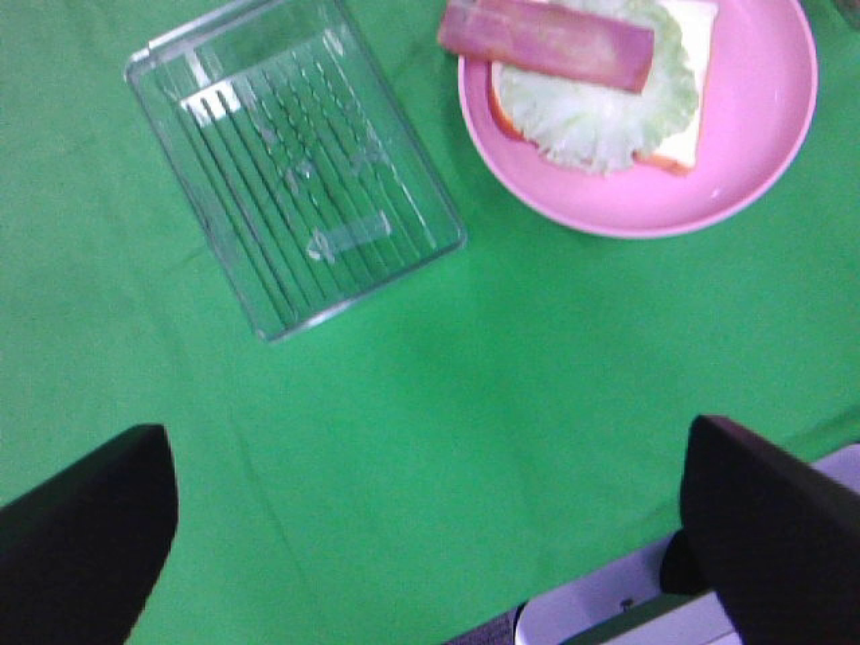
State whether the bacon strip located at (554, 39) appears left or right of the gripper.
right
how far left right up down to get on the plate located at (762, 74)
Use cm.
21.3 right; 5.2 up
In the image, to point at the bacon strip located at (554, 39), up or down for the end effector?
up
